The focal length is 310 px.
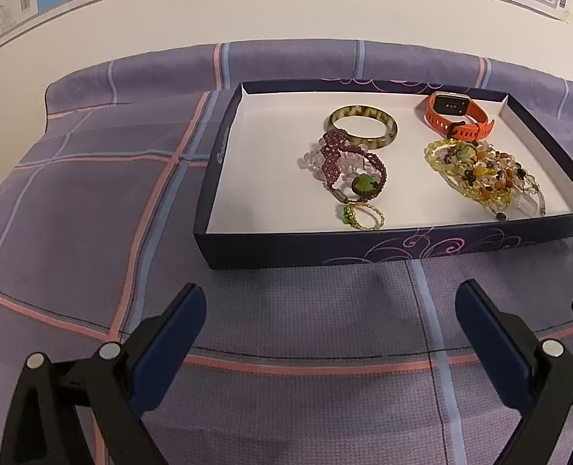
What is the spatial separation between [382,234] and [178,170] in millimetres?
167

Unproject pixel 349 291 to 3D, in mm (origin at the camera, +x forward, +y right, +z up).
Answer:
(166, 34, -33)

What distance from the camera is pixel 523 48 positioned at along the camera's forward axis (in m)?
0.277

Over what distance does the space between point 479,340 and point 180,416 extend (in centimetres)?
13.3

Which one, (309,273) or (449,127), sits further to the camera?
(449,127)

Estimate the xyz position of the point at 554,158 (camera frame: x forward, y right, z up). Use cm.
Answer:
(20.3, 25.0, 6.3)

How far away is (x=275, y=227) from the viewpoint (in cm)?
19.4

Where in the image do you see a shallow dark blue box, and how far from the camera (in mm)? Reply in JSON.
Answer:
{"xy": [378, 252], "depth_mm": 165}

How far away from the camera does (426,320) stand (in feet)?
0.492

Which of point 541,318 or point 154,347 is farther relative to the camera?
point 541,318

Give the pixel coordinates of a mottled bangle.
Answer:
(363, 125)

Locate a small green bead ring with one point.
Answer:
[360, 215]

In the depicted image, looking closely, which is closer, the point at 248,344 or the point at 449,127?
the point at 248,344

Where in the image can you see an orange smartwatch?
(458, 114)

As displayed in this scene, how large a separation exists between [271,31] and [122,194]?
260 mm

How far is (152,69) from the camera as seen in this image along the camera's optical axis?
0.336 meters

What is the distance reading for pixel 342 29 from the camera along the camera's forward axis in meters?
0.309

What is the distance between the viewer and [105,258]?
0.182 meters

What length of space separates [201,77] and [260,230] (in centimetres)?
25.7

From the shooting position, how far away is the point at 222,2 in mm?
291

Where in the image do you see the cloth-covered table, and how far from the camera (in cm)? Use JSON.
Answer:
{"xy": [76, 249], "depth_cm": 18.6}

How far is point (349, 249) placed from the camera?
0.163 meters
